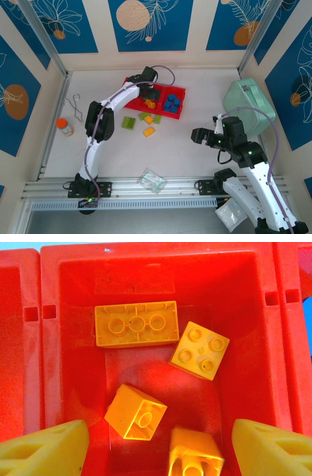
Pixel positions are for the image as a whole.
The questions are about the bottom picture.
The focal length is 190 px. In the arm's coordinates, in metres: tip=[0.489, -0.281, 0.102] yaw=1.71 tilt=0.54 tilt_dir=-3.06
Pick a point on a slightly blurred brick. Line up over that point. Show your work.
Slightly blurred brick: pixel (195, 454)
Going straight down, the gripper lands at: (157, 411)
Offset right in the image ≈ 0.022 m
Offset up in the image ≈ -0.022 m
Image right, in the arm's axes = (cos(yaw), sin(yaw)) = (cos(1.71), sin(1.71)) = (-0.139, 0.990)
Image up, in the arm's axes = (-sin(yaw), cos(yaw)) = (-0.990, -0.139)
Move = offset right * image right + offset up * image up = 0.022 * (-0.139, 0.990) + (-0.022) * (-0.990, -0.139) = (0.019, 0.025) m
New position = tip + move = (0.489, -0.281) + (0.019, 0.025) = (0.508, -0.256) m
Length of the move = sqrt(0.019^2 + 0.025^2) = 0.031 m
Lined up before the move (within 0.02 m)? 0.031 >= 0.02, so no
